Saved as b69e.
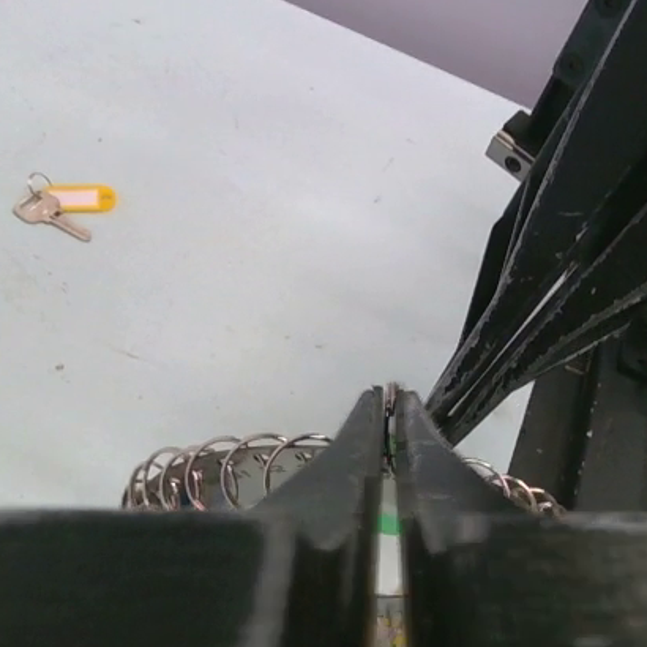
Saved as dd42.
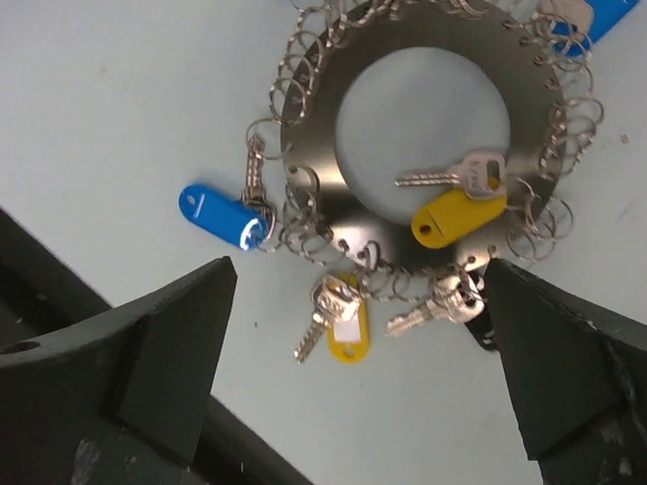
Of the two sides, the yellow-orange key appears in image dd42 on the right.
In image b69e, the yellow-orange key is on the left.
